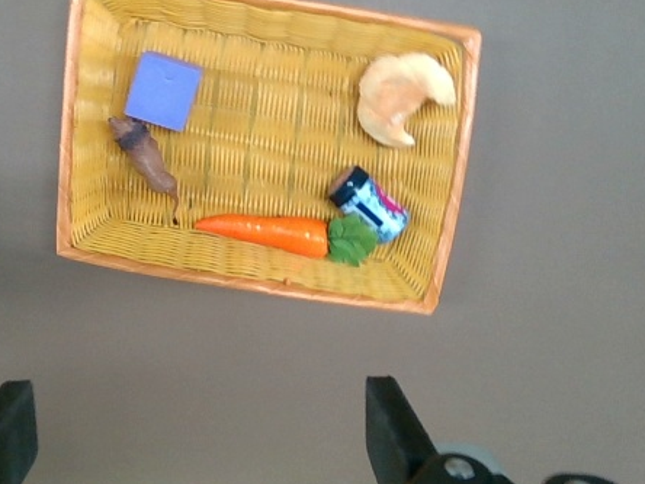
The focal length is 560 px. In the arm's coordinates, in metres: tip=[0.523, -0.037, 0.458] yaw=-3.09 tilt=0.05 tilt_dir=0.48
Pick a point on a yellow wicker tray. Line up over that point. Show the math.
Yellow wicker tray: pixel (266, 273)
Where the gripper would land: (245, 178)
Gap right in the picture ≈ 0.022 m
Gap up in the picture ≈ -0.092 m
Picture right, in the arm's axes = (cos(yaw), sin(yaw)) = (cos(-3.09), sin(-3.09)) = (-0.999, -0.052)
Picture up, in the arm's axes = (-sin(yaw), cos(yaw)) = (0.052, -0.999)
Move = gap right × picture right + gap up × picture up = 0.022 × (-0.999, -0.052) + (-0.092) × (0.052, -0.999) = (-0.027, 0.091) m
Goal = tip + move = (0.523, -0.037) + (-0.027, 0.091) = (0.496, 0.054) m
Length of the move = √((-0.027)² + 0.091²) = 0.095 m
Lined up to begin with (within 0.02 m)? 0.095 ≥ 0.02, so no
